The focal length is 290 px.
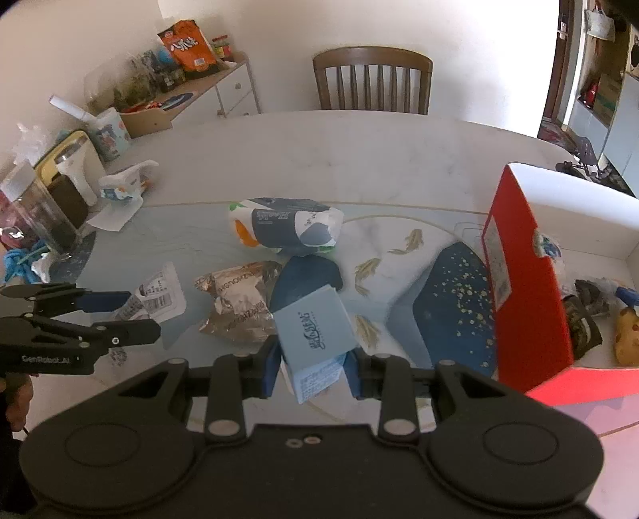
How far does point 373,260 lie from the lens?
1.046 feet

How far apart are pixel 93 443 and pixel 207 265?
319 mm

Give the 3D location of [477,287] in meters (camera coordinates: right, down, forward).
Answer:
(0.175, 0.016, 0.281)

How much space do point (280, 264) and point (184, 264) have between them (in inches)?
5.08

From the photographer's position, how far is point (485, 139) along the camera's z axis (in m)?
0.452

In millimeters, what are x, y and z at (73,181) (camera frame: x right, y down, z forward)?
(-467, -178, 418)

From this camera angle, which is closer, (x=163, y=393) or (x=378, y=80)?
(x=163, y=393)

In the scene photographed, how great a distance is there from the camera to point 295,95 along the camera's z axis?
111.9cm

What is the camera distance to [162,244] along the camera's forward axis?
37.9 cm

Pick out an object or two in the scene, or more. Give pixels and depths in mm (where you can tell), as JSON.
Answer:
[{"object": "container", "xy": [60, 192]}, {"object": "open red box", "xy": [527, 288], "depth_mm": 192}, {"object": "small light-blue box", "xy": [316, 331], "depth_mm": 117}, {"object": "tissue pack", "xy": [288, 228], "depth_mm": 276}, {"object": "silver foil packet", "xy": [240, 304], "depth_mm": 257}, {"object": "wooden chair", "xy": [373, 57], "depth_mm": 885}]

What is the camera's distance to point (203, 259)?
0.351 metres

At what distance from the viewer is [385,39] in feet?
2.775

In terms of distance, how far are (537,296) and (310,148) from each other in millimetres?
411

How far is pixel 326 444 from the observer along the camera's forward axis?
2.03 inches

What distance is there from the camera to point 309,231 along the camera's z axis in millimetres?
272

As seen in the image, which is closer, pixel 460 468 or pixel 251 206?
pixel 460 468

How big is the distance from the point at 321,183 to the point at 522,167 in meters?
0.269

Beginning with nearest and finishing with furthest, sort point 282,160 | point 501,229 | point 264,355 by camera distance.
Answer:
point 264,355 → point 501,229 → point 282,160
